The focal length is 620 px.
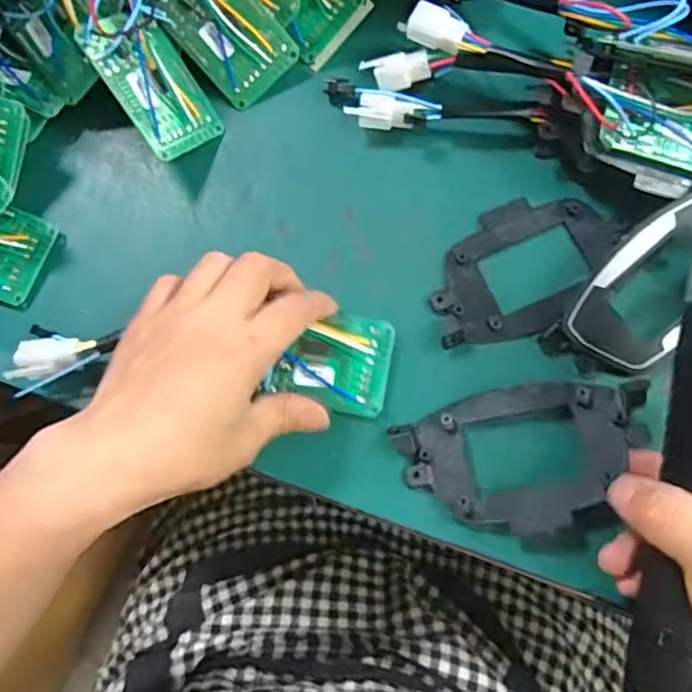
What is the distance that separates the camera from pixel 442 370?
0.321 metres

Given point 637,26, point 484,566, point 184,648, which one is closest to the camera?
point 637,26

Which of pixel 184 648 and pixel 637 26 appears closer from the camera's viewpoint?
pixel 637 26

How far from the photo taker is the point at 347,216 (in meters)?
0.346

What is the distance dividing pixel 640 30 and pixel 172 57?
0.807 ft

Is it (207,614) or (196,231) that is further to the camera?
(207,614)

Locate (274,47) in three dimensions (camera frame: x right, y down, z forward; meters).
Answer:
(-0.041, -0.171, 0.357)

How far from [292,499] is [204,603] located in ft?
0.327

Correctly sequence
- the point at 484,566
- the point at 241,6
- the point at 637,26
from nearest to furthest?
the point at 637,26 → the point at 241,6 → the point at 484,566

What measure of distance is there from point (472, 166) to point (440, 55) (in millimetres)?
64

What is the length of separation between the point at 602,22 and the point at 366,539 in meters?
0.403

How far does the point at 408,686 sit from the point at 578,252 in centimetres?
26.5

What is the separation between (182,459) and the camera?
0.256 m

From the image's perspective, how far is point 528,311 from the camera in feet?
1.060

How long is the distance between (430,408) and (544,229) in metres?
0.116

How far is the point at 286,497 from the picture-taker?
0.509 meters

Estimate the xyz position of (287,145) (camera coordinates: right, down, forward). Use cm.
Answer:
(-3.3, -11.5, 35.6)

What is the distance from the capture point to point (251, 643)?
390 millimetres

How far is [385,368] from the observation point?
31.9cm

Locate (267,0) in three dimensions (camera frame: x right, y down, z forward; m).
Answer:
(-0.044, -0.195, 0.349)

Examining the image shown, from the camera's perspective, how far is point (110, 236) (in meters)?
0.354

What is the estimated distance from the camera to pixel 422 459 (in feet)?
1.010

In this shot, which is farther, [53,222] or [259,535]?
[259,535]
